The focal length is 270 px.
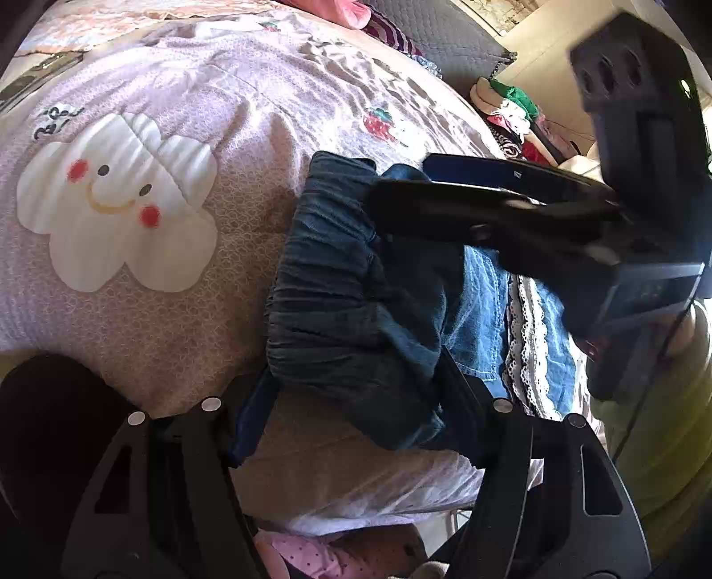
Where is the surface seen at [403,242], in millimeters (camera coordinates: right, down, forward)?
(21, -19, 117)

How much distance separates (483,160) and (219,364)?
0.175 meters

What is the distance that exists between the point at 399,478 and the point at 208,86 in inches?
12.21

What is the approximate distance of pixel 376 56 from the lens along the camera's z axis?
2.058 ft

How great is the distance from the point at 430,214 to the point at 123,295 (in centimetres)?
12.8

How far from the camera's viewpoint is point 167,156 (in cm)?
11.4

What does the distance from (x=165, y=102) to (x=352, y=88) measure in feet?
0.723

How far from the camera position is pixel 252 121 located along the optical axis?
6.19 inches

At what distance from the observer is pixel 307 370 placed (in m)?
0.085

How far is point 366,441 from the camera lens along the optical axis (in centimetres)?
12.9

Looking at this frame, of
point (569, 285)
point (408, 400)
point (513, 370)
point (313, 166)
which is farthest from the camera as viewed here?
point (513, 370)

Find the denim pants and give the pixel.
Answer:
(481,307)

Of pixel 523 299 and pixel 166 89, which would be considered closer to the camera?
pixel 166 89

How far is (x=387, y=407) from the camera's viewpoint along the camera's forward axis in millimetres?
84

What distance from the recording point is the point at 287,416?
115 mm

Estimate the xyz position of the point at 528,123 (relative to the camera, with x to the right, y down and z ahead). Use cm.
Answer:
(117.8, -109.6, 134.5)

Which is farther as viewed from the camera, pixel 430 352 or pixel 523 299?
pixel 523 299

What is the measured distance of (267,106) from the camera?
17.6cm
